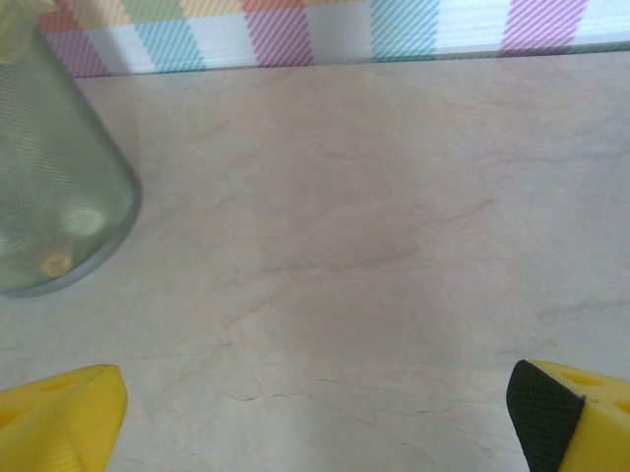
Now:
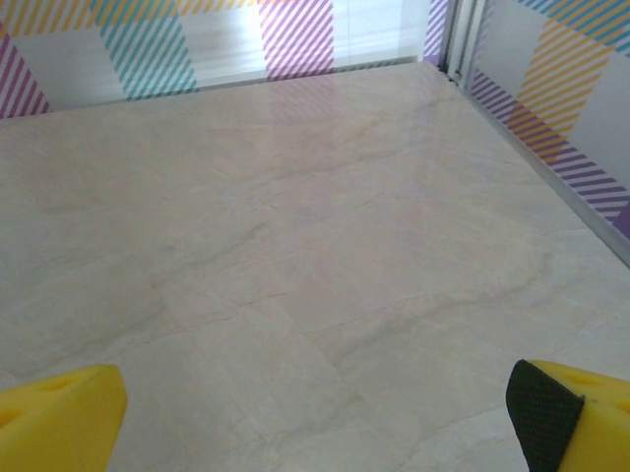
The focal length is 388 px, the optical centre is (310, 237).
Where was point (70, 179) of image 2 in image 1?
[339, 131]
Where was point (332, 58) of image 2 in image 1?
[573, 35]
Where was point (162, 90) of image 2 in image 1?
[403, 54]
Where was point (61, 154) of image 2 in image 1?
[329, 108]
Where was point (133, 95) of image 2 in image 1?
[378, 56]
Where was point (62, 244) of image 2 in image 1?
[341, 185]
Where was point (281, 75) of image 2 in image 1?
[513, 49]
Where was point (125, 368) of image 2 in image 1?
[394, 282]
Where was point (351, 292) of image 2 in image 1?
[559, 271]
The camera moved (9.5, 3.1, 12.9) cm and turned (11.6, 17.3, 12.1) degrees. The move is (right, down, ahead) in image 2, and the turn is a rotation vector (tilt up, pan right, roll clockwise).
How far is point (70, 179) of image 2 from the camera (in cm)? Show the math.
Same point in image 1: (339, 131)
Lens distortion: small
With the camera's turn undone = (339, 131) rotated by (-11.6, -17.3, -12.1) degrees = (207, 219)
Disparity in x = 207 - 70 = 137 px
Pixels from centre = 207 - 310 = -103 px
Depth = (focal length * move right - pixels from centre * move ahead) / disparity = (388 * 9.5 - (-103) * 12.9) / 137 = (3686 - (-1328.7)) / 137 = 5014.7 / 137 = 36.6 cm
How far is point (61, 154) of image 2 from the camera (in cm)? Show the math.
Same point in image 1: (329, 108)
Lens distortion: small
With the camera's turn undone = (329, 108) rotated by (-11.6, -17.3, -12.1) degrees = (192, 199)
Disparity in x = 192 - 61 = 131 px
Pixels from centre = 192 - 310 = -118 px
Depth = (focal length * move right - pixels from centre * move ahead) / disparity = (388 * 9.5 - (-118) * 12.9) / 131 = (3686 - (-1522.2)) / 131 = 5208.2 / 131 = 39.8 cm
